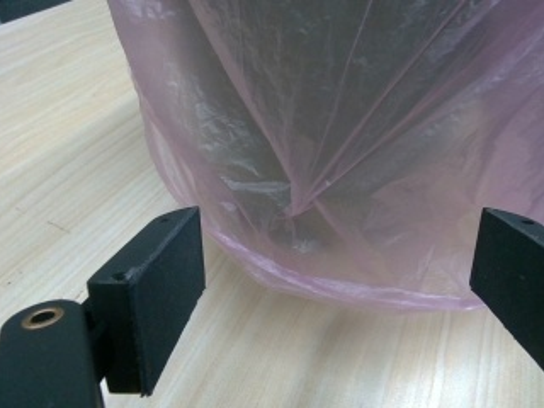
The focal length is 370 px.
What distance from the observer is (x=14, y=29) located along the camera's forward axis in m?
0.428

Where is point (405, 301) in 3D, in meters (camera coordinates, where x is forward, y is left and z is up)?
(0.186, -0.070, -0.051)

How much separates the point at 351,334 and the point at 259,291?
0.058m

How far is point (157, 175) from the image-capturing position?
28.3cm

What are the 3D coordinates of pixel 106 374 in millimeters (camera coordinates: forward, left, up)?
(71, 31, -32)

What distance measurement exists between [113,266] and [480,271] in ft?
0.292

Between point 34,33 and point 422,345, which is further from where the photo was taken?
point 34,33

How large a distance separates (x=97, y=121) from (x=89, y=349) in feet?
1.008

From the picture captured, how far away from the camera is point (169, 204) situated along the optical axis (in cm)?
26.5

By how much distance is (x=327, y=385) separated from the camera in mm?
186

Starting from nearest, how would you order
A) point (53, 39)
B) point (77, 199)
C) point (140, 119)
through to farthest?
1. point (77, 199)
2. point (140, 119)
3. point (53, 39)

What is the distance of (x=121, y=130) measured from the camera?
318 mm

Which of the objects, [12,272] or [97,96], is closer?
[12,272]

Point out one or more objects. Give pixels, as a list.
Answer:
- bag (354, 128)

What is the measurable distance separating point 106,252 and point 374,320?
0.552ft

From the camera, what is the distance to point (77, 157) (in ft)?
0.962

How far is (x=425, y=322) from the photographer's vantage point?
0.210 m

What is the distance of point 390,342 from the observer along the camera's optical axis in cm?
20.1
